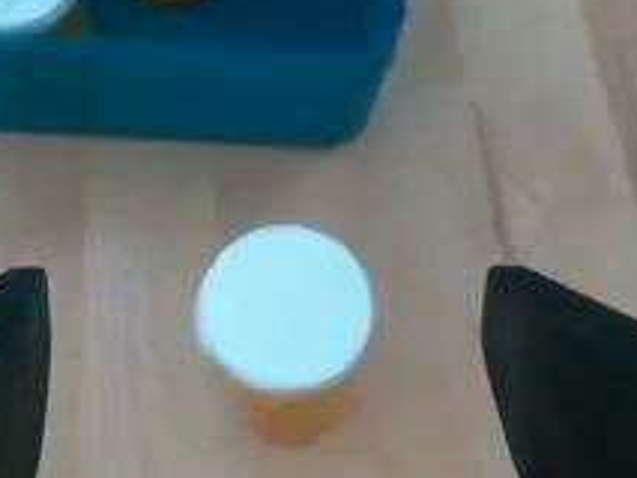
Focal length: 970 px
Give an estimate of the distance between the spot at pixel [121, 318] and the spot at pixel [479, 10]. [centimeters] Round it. 18 cm
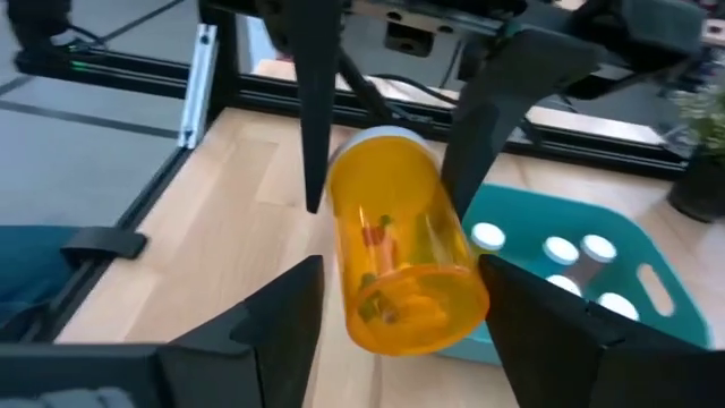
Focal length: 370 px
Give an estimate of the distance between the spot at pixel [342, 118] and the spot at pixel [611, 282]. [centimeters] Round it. 37 cm
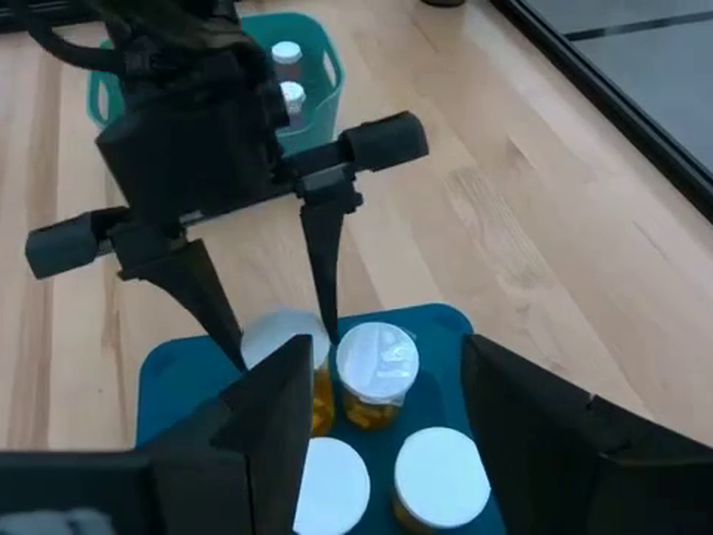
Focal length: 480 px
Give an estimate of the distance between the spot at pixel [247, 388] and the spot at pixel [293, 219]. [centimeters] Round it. 34 cm
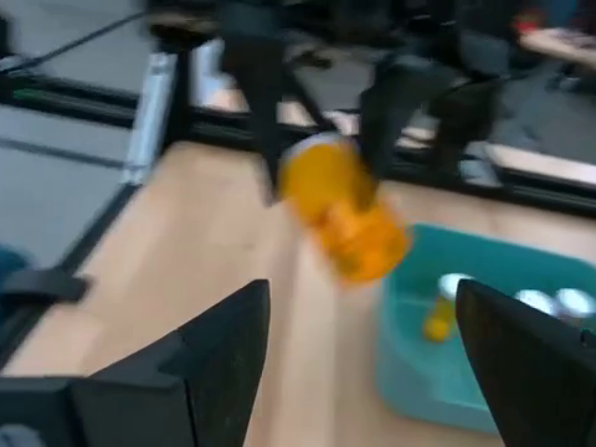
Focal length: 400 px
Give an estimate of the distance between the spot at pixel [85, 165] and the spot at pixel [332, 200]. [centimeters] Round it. 194 cm
